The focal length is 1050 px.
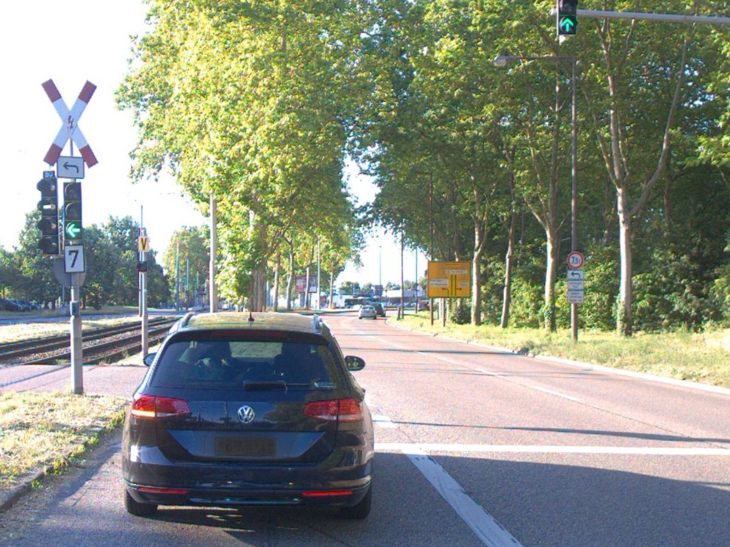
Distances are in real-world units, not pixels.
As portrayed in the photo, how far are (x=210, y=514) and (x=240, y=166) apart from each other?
35624mm

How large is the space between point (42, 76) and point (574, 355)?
21.4 metres

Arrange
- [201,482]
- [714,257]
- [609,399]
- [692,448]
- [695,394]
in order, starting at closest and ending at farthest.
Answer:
[201,482] < [692,448] < [609,399] < [695,394] < [714,257]

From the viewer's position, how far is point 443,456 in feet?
35.9

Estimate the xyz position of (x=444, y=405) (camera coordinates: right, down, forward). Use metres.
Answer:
(1.24, 1.98, 16.61)

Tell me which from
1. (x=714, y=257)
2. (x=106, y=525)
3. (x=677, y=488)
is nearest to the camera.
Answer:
(x=106, y=525)

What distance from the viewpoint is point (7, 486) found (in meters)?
7.96

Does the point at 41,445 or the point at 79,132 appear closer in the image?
the point at 41,445

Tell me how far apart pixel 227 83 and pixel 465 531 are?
31.1m

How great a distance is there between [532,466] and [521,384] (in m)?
12.0

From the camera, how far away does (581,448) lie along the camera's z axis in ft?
38.8

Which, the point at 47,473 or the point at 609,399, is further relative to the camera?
the point at 609,399

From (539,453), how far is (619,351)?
19141mm

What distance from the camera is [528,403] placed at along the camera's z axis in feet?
57.2

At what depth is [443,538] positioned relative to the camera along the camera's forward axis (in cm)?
706

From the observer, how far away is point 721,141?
3162 cm

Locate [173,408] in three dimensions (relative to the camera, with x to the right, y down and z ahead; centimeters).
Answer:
(-123, 83, 665)

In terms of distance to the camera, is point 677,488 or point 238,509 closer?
point 238,509

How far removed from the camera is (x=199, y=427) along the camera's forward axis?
6.61m

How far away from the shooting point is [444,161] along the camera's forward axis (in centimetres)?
7795

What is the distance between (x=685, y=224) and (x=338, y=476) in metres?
48.6

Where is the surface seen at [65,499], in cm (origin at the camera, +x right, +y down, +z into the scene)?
(-234, 169, 802)

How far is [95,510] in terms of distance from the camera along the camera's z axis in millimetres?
7678
